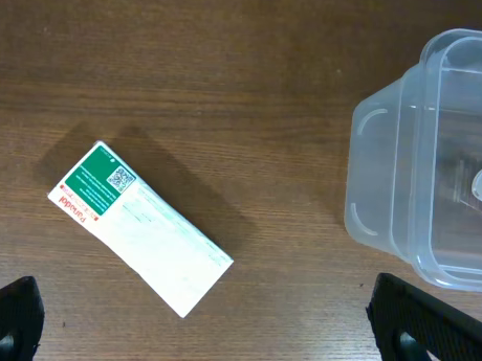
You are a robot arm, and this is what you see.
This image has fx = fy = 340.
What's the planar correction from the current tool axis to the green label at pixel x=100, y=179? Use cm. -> left 7.1 centimeters, down 2.9 centimeters
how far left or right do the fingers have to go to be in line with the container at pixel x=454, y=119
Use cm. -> right 20.0 centimeters
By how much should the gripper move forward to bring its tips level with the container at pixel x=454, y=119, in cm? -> roughly 19.6 centimeters
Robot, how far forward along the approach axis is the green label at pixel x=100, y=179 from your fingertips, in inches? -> roughly 5.0 inches
